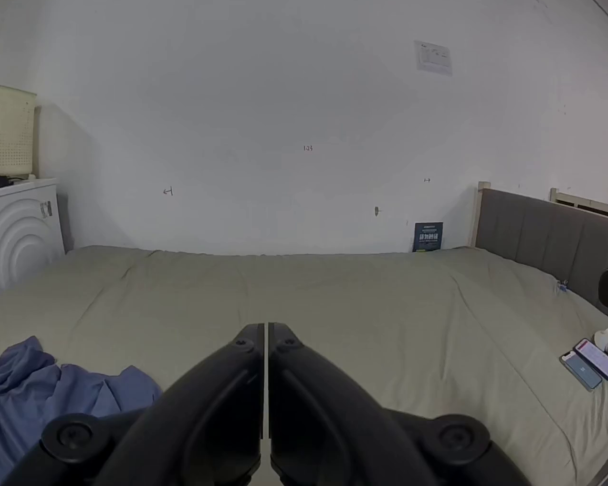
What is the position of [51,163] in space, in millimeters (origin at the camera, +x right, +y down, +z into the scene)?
(-1356, -392, 981)

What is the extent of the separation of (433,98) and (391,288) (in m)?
0.96

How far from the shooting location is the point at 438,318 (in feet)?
2.27

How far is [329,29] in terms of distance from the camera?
0.99 metres

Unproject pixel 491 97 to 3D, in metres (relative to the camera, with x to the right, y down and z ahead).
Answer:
(1.105, -0.765, 1.165)

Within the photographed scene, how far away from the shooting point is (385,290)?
0.86 metres

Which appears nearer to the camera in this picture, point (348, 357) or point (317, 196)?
point (348, 357)

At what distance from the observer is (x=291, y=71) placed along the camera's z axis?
1.03 meters

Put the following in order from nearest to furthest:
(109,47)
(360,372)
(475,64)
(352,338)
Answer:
1. (360,372)
2. (352,338)
3. (109,47)
4. (475,64)

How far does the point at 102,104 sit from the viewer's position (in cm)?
94.5

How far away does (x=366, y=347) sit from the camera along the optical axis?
1.936 ft

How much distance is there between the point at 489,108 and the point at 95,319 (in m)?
1.96

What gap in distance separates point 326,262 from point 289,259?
0.486 feet

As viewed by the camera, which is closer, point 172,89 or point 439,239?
point 172,89

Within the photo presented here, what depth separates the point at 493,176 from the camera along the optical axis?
1.30m

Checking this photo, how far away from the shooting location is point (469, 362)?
51.4 cm

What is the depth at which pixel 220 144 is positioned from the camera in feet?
3.58

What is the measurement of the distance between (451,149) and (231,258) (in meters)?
1.20

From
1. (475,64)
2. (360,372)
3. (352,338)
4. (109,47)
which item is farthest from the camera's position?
(475,64)

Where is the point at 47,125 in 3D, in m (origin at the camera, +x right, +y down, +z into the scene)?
(-1.385, -0.601, 0.912)

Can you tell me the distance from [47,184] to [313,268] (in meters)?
1.27

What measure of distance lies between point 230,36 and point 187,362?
1262mm
